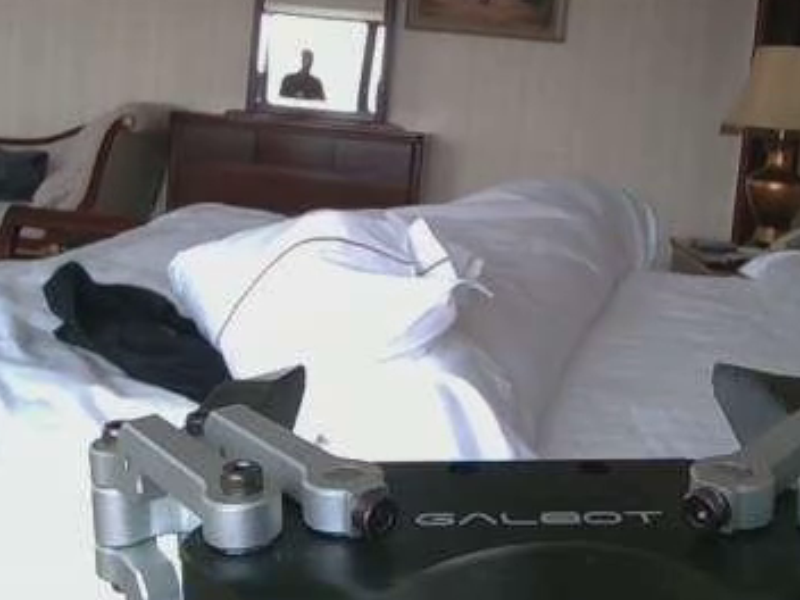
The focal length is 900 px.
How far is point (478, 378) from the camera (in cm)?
92.3
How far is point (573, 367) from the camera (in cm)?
143.9
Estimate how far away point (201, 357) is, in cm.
103.4
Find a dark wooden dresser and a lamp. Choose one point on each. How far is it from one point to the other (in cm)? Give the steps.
Dark wooden dresser: pixel (244, 160), depth ≈ 406.5 cm
Lamp: pixel (785, 98), depth ≈ 307.8 cm
Gap across the image ≈ 211.0 cm
Depth gap = 406.5 − 307.8 = 98.7 cm
Straight-line distance = √(gap across the image² + depth gap²) = √(211.0² + 98.7²) = 232.9 cm
